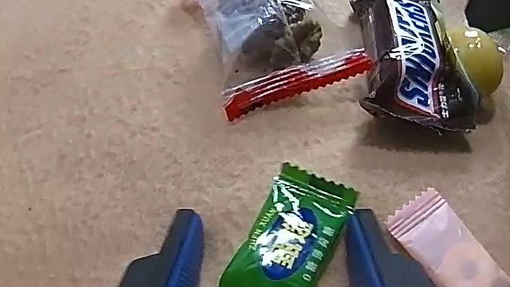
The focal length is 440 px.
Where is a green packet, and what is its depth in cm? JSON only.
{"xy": [273, 273], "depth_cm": 10.9}
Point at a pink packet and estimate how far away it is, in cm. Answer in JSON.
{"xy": [431, 231], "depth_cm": 12.0}
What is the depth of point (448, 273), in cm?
11.0
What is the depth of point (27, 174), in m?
0.132
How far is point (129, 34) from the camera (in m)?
0.178
